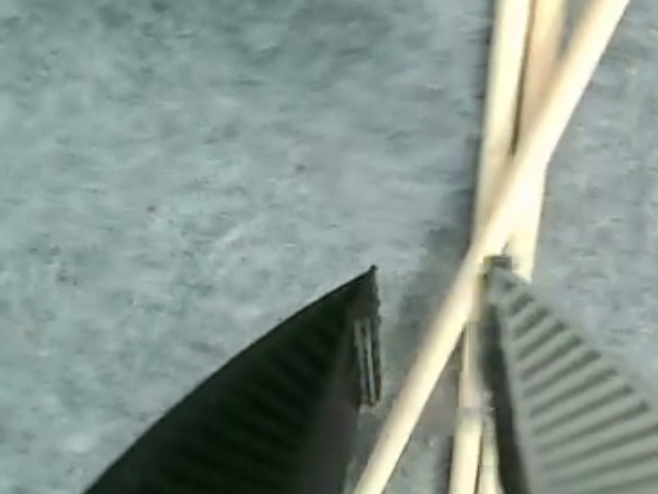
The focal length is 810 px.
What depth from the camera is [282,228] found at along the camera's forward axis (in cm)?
16.6

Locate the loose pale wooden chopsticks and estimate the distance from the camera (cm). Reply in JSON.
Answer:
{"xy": [543, 69], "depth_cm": 14.2}

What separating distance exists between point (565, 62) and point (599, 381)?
6.5cm

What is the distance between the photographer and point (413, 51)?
146mm

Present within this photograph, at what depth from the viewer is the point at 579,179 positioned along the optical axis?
5.99 inches

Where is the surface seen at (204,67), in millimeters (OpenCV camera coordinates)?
(-23, -33, 153)

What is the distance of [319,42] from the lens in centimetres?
14.8

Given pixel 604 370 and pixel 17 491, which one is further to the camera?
pixel 17 491

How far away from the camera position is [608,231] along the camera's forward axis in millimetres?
156

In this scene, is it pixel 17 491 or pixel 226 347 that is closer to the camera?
pixel 226 347

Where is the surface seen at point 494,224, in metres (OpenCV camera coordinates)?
(0.032, -0.004, 0.154)

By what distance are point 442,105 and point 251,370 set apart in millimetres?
66

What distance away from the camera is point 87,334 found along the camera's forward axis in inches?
7.29

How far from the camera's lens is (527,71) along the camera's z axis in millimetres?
143

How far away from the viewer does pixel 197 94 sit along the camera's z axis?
0.512 feet

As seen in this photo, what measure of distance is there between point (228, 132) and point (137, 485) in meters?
0.08
